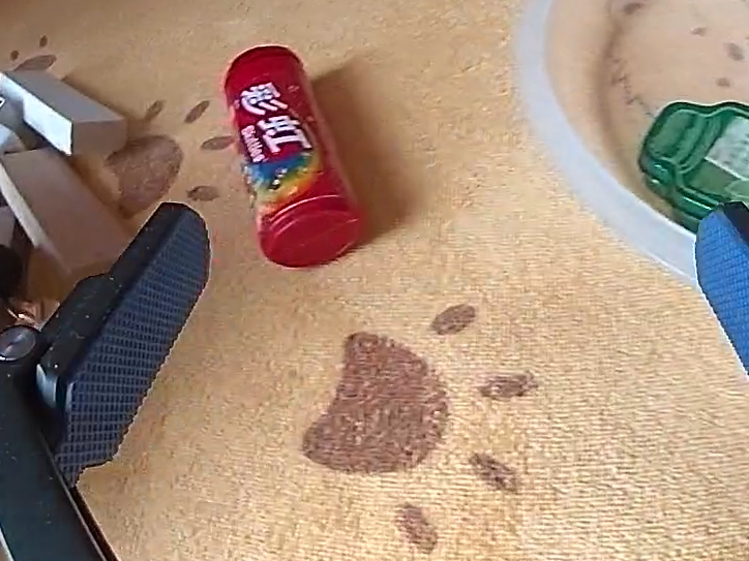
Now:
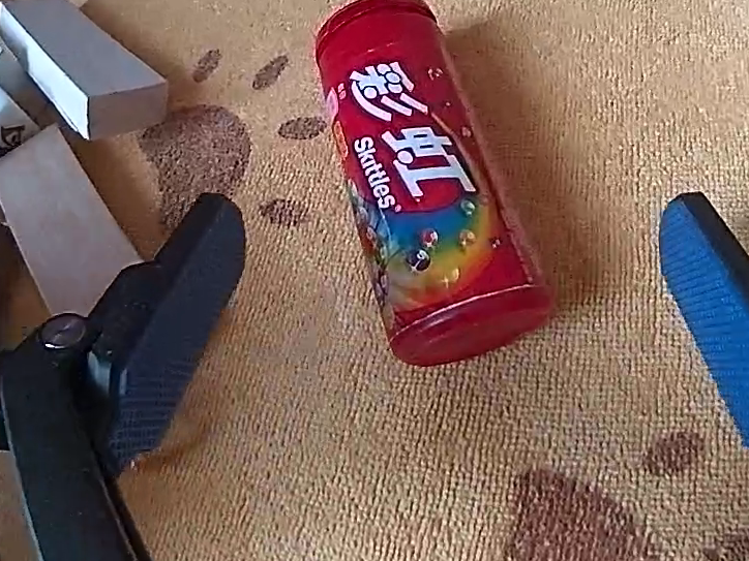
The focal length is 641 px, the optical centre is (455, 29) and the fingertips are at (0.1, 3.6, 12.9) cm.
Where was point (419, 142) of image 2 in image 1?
[280, 124]
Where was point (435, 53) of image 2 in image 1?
[296, 78]
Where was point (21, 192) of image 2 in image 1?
[21, 190]
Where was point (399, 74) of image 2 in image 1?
[271, 89]
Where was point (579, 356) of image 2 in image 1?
[389, 260]
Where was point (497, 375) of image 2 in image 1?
[335, 275]
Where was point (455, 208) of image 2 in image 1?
[297, 155]
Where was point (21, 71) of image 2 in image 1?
[17, 116]
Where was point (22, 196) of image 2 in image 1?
[22, 192]
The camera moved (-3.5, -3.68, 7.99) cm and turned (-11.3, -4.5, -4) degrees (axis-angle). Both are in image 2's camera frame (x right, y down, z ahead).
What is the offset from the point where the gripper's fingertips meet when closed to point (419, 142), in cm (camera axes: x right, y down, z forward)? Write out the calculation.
Match in image 1: (280, 124)
Lens distortion: small
Corrected for the turn = (280, 124) rotated by (11.3, 4.5, 4) degrees = (333, -14)
Disparity in y = -14 - 142 = -156 px
Pixels from centre = -14 - 29 = -43 px
Depth = (focal length × move down - pixels from centre × move ahead) / disparity = (641 × (-3.68) - (-43) × 7.99) / (-156) = (-2358.88 - (-343.57)) / (-156) = -2015.31 / (-156) = 12.9 cm
Right of the camera = (x - centre x) × depth / focal length = (419 - 455) × 12.9 / 641 = -0.7 cm
Down from the camera = (y - centre y) × depth / focal length = (142 - 29) × 12.9 / 641 = 2.3 cm
From the fingertips = (right, down, depth) - fingertips = (-0.7, 2.3, 12.9) - (0.1, 3.6, 12.9) = (-0.8, -1.3, 0.0) cm
Between the fingers? maybe
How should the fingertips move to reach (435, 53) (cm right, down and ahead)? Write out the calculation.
Match in image 1: (296, 78)
Lens distortion: small
Corrected for the turn = (296, 78) rotated by (11.3, 4.5, 4) degrees = (349, -58)
Disparity in y = -58 - 53 = -111 px
Pixels from centre = -58 - 29 = -87 px
Depth = (focal length × move down - pixels from centre × move ahead) / disparity = (641 × (-3.68) - (-87) × 7.99) / (-111) = (-2358.88 - (-695.13)) / (-111) = -1663.75 / (-111) = 15.0 cm
Right of the camera = (x - centre x) × depth / focal length = (435 - 455) × 15.0 / 641 = -0.5 cm
Down from the camera = (y - centre y) × depth / focal length = (53 - 29) × 15.0 / 641 = 0.6 cm
From the fingertips = (right, down, depth) - fingertips = (-0.5, 0.6, 15.0) - (0.1, 3.6, 12.9) = (-0.6, -3.0, 2.1) cm
Between the fingers? no
